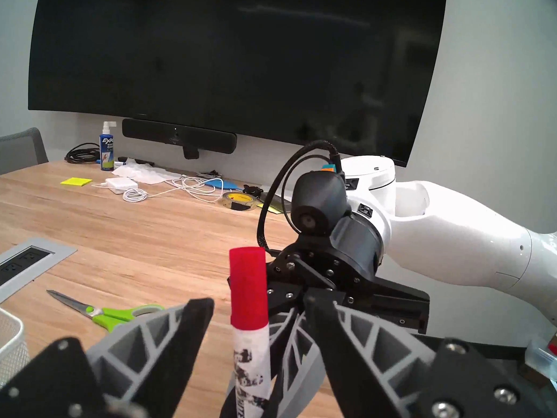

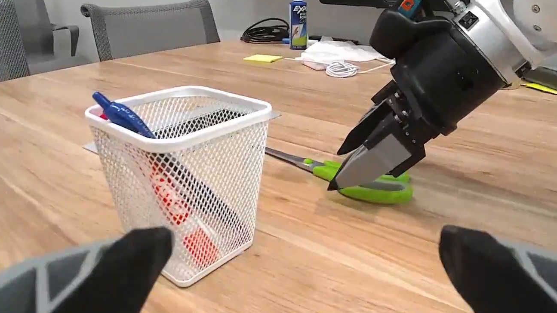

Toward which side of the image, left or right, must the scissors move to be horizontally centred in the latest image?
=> left
